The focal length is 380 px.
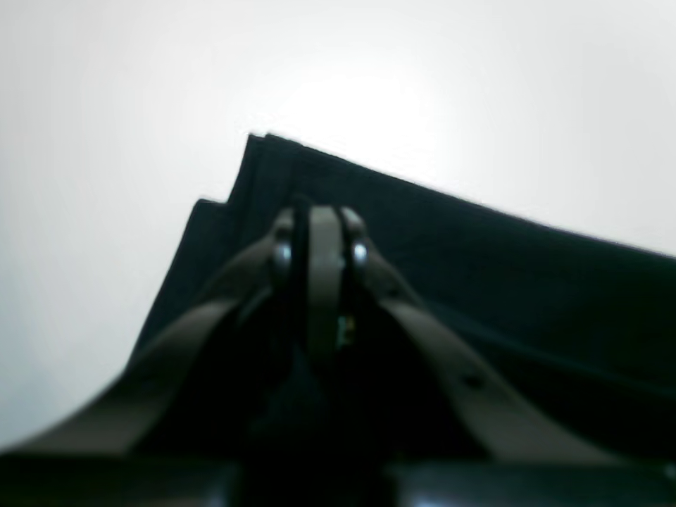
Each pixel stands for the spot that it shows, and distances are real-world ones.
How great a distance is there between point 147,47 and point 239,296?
0.530ft

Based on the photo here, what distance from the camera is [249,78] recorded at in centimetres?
18.8

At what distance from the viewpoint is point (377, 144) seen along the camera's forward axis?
0.192 m

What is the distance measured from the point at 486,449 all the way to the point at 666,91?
25.8 centimetres

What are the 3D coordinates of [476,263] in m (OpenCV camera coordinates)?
(0.062, 0.005, 0.179)

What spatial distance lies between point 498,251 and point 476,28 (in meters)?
0.122

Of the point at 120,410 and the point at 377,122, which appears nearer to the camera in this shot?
the point at 120,410

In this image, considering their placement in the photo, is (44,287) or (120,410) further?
(44,287)

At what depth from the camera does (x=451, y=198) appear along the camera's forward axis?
0.188m

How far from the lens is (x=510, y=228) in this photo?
184mm

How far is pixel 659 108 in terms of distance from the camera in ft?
0.714

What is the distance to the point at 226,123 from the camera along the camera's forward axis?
18.2 centimetres

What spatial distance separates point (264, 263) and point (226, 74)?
0.434 ft

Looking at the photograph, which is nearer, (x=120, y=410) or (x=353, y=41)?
(x=120, y=410)

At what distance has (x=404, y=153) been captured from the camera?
0.632 feet

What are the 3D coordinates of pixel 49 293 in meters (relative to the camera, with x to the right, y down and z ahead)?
(-0.130, 0.018, 0.162)

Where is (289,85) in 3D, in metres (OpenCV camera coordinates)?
(-0.025, -0.084, 0.190)

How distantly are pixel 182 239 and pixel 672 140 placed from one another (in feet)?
0.848

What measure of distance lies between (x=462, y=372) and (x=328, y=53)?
180 millimetres

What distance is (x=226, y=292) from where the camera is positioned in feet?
0.282

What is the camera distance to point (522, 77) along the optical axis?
8.23 inches
